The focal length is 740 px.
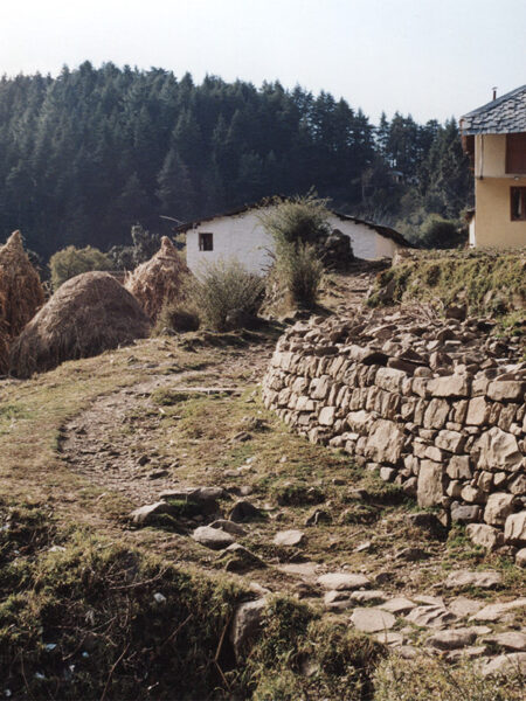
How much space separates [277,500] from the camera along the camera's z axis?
5.93 meters

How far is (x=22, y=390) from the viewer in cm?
1198

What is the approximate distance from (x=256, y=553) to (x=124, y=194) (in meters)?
70.2

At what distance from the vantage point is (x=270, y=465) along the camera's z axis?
6625mm

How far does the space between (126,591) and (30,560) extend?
2.20ft

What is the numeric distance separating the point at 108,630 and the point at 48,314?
13068 mm

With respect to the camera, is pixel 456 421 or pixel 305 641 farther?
pixel 456 421

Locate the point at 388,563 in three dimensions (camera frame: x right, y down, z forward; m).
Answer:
(0.82, 1.40, 4.82)

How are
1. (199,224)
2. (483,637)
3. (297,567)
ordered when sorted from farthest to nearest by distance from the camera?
1. (199,224)
2. (297,567)
3. (483,637)

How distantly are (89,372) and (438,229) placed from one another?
36.4m

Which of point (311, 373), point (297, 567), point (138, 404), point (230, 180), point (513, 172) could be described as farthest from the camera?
point (230, 180)

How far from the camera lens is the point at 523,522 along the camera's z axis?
15.3 feet

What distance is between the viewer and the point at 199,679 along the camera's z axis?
12.6ft

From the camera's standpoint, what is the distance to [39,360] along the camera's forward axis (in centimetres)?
1545

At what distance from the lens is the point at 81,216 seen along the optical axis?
227 ft

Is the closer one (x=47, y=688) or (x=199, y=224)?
(x=47, y=688)

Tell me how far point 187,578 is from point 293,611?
2.32 feet

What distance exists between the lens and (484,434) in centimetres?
516

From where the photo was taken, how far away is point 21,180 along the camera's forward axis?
70.5 m

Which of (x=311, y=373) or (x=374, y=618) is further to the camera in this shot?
(x=311, y=373)

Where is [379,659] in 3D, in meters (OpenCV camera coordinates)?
(0.57, 1.51, 3.59)

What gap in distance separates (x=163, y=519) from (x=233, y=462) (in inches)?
66.0

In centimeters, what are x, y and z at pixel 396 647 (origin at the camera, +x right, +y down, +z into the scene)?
(66, 147, 364)
